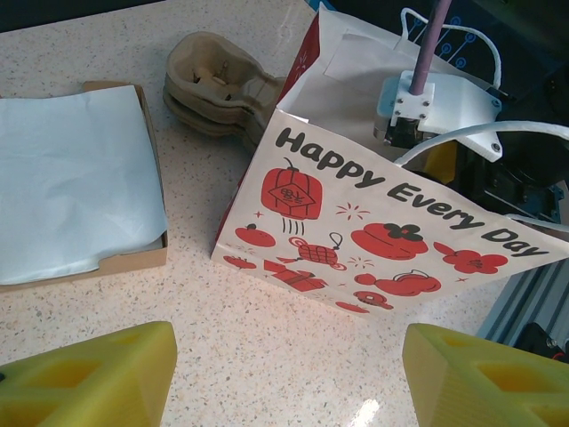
- On which side of the bag @ (x=329, y=221) do the gripper's jaws appear in the photo, left or right?
- Left
- Which way do you shift the gripper sideways to widen the gap between it and the shallow cardboard box @ (x=148, y=258)?
- Right
- gripper goes 10cm forward, fingertips short of the bag @ (x=329, y=221)? (Y/N)
- Y
